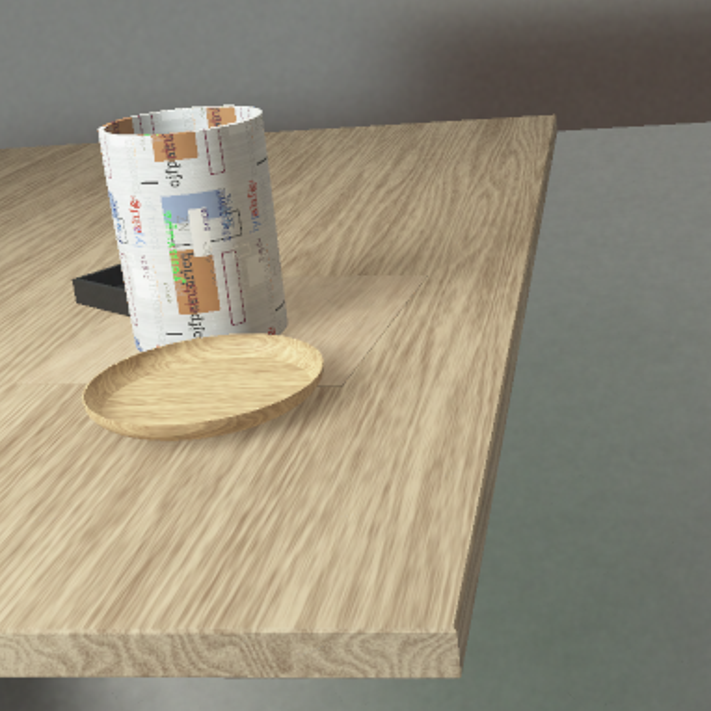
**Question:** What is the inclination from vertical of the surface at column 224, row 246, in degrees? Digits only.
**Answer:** 0

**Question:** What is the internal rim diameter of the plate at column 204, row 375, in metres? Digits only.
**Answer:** 0.169

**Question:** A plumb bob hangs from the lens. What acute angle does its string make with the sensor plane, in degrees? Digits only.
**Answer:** 20

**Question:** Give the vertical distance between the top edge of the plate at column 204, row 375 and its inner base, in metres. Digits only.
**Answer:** 0.015

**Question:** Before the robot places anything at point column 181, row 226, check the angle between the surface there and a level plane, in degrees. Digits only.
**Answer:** 90

